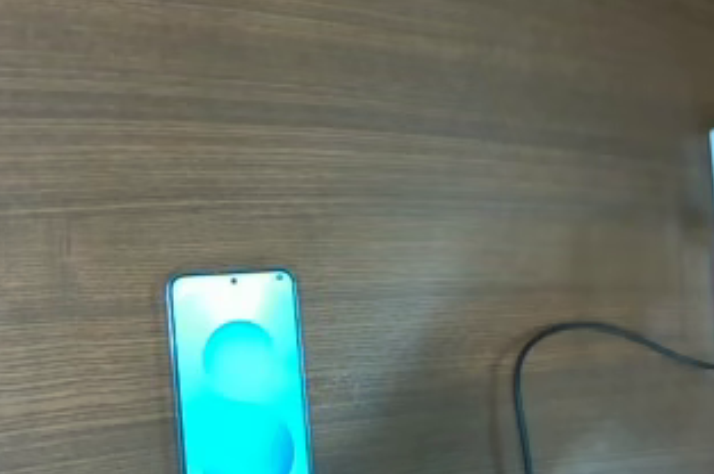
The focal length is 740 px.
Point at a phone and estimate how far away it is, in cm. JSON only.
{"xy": [238, 379], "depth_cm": 38.4}
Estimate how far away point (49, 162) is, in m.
0.36
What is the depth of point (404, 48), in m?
0.47
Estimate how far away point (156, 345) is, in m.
0.38
